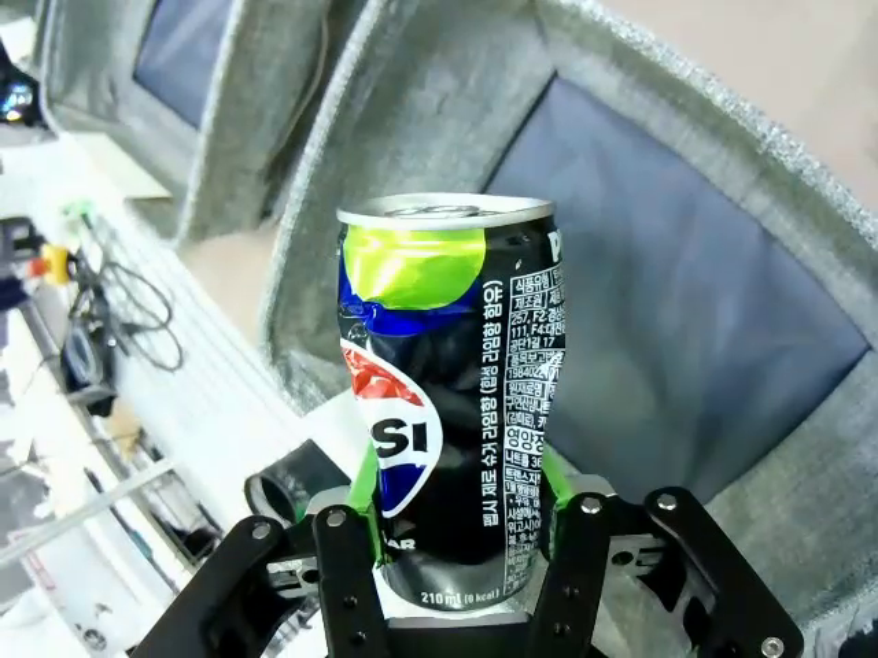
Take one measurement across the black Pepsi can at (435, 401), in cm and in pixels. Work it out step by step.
Actual span ≈ 4.1 cm
Opposite edges: (356, 402), (550, 400)
Apparent span = √((550 - 356)² + (402 - 400)²) = 194 px
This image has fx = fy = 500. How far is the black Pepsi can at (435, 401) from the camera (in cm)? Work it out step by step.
Depth = focal length × actual span / apparent span = 500 × 4.1 / 194 = 10.6 cm
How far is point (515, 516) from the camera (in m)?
0.113
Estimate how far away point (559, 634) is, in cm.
7.4
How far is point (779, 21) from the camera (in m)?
0.165
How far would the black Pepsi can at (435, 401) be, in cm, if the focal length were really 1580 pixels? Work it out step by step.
Depth = focal length × actual span / apparent span = 1580 × 4.1 / 194 = 33.4 cm
